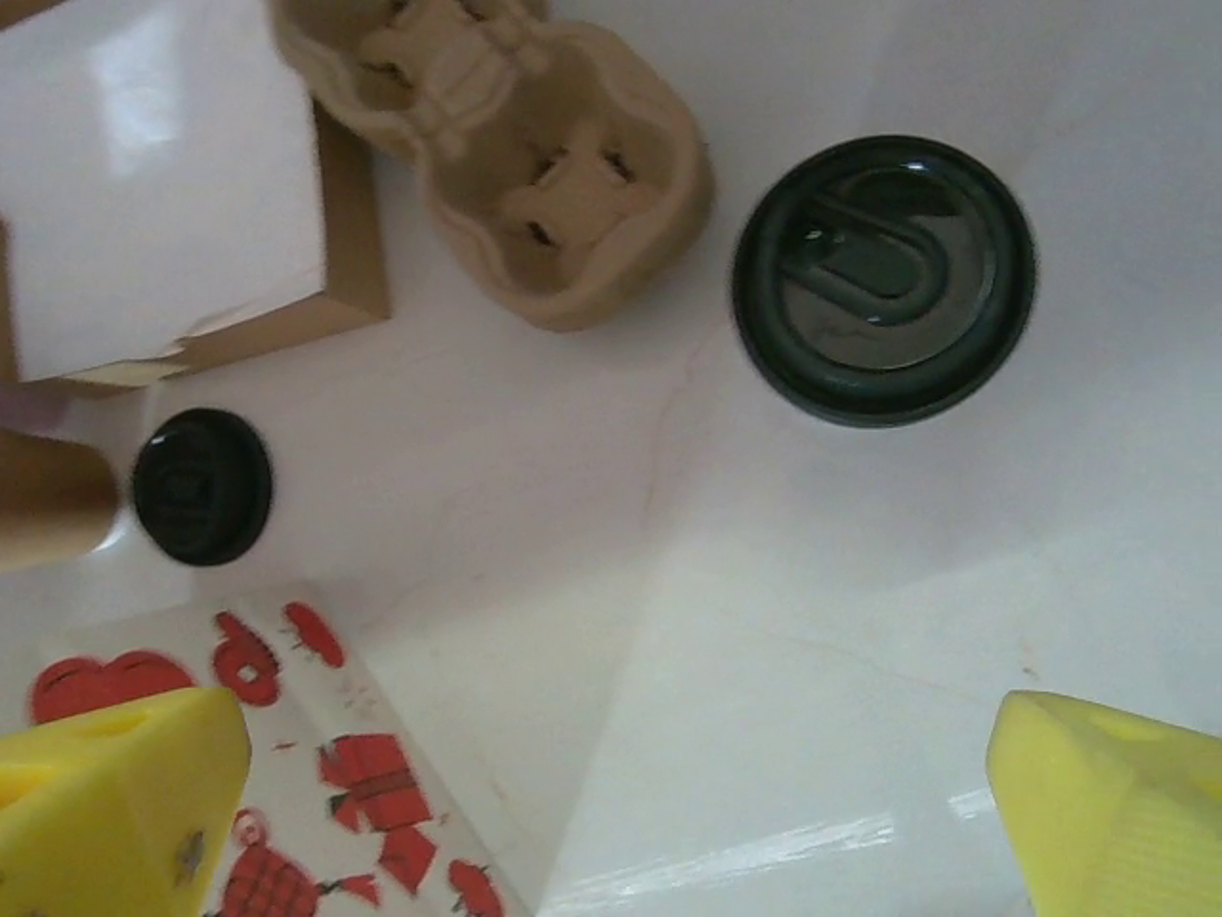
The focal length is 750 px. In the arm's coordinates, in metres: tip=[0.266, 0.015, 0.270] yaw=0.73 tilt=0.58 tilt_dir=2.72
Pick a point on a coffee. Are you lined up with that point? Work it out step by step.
Coffee: at (883, 277)
Going straight down, the gripper lands at: (761, 566)
Offset right in the picture ≈ 0.043 m
Offset up in the picture ≈ 0.093 m
Picture right, in the arm's axes = (cos(yaw), sin(yaw)) = (cos(0.73), sin(0.73)) = (0.745, 0.667)
Picture up, in the arm's axes = (-sin(yaw), cos(yaw)) = (-0.667, 0.745)
Move = offset right * picture right + offset up * picture up = 0.043 * (0.745, 0.667) + 0.093 * (-0.667, 0.745) = (-0.030, 0.098) m
New position = tip + move = (0.266, 0.015) + (-0.030, 0.098) = (0.236, 0.113) m
Distance to move = sqrt((-0.030)^2 + 0.098^2) = 0.102 m
Lined up (within 0.02 m)? 0.102 >= 0.02, so no
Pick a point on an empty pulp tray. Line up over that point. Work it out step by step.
Empty pulp tray: at (516, 153)
Going straight down, the gripper lands at: (761, 566)
Offset right in the picture ≈ -0.098 m
Offset up in the picture ≈ 0.178 m
Picture right, in the arm's axes = (cos(yaw), sin(yaw)) = (cos(0.73), sin(0.73)) = (0.745, 0.667)
Picture up, in the arm's axes = (-sin(yaw), cos(yaw)) = (-0.667, 0.745)
Move = offset right * picture right + offset up * picture up = -0.098 * (0.745, 0.667) + 0.178 * (-0.667, 0.745) = (-0.192, 0.067) m
New position = tip + move = (0.266, 0.015) + (-0.192, 0.067) = (0.074, 0.082) m
Distance to move = sqrt((-0.192)^2 + 0.067^2) = 0.203 m
Lined up already (within 0.02 m)? 0.203 >= 0.02, so no
